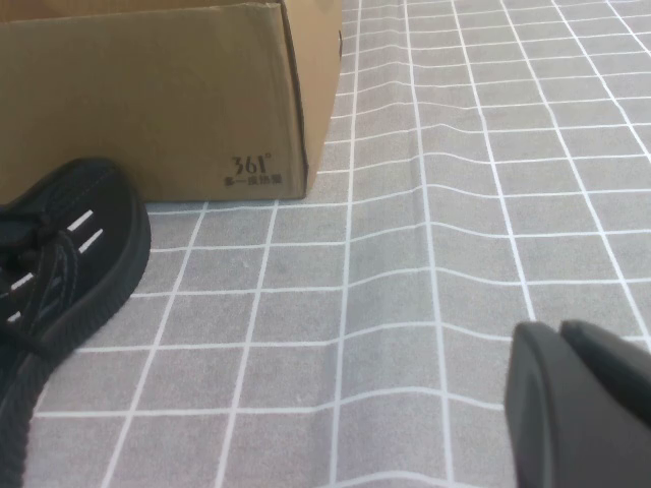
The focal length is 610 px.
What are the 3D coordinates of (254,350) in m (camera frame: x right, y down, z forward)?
(-0.031, 0.049, 0.305)

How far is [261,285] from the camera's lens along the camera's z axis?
342mm

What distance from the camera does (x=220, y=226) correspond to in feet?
1.28

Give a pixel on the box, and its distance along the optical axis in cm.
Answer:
(234, 112), 36.6 cm

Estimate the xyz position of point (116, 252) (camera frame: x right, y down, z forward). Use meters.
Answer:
(-0.109, 0.001, 0.334)

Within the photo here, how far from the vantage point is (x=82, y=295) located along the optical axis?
30.8 centimetres

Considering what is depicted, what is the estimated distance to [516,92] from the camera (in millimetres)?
483

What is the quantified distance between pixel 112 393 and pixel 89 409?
0.039 ft

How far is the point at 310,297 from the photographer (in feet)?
1.08

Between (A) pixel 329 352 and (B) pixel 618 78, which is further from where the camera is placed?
(B) pixel 618 78

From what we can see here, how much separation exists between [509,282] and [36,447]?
0.24 meters

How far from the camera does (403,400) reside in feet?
0.88

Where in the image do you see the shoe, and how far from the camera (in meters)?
(61, 276), 0.301 meters

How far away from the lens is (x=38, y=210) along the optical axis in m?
0.32

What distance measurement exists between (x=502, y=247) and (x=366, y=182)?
105 mm

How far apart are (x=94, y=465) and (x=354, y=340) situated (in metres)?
0.13

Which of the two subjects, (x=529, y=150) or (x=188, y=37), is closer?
(x=188, y=37)

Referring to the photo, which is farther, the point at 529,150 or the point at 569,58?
the point at 569,58

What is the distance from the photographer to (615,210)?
0.36 metres
